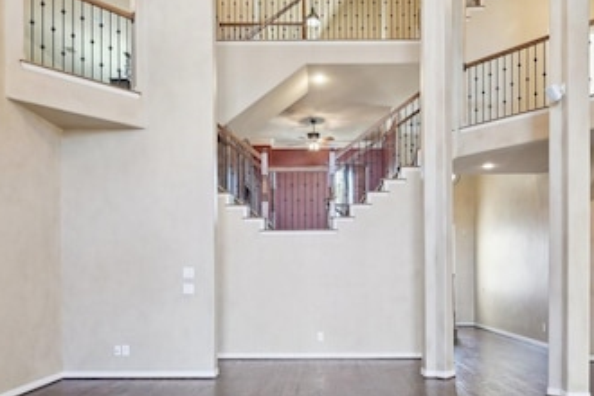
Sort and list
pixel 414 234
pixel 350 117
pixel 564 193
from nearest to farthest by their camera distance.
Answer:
pixel 564 193 < pixel 414 234 < pixel 350 117

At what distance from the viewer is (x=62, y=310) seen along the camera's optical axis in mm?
6244

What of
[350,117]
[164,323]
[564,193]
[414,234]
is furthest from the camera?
[350,117]

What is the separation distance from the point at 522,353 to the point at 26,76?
753cm

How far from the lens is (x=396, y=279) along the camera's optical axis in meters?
7.29

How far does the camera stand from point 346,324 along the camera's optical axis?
7250 mm

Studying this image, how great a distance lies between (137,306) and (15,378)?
1480 millimetres

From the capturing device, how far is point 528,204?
9253 millimetres

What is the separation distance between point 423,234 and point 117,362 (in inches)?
163

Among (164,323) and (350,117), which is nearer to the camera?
(164,323)

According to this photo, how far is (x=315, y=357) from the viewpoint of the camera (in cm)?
715

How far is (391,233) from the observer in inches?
291

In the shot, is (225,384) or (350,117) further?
(350,117)

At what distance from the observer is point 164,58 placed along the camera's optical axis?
6.64 m

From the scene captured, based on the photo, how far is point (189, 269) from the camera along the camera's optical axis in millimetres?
6241

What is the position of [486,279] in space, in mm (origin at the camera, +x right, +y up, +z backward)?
(4266, -1858, -11140)

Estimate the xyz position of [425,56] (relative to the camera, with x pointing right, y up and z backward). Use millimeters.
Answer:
(1610, 1706, -6584)

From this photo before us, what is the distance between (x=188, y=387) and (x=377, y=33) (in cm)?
877

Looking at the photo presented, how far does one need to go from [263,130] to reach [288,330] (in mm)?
5073

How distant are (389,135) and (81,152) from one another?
4370 millimetres

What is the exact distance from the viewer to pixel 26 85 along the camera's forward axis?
18.3ft

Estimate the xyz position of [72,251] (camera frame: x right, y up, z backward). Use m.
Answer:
(-2.72, -0.68, -6.36)
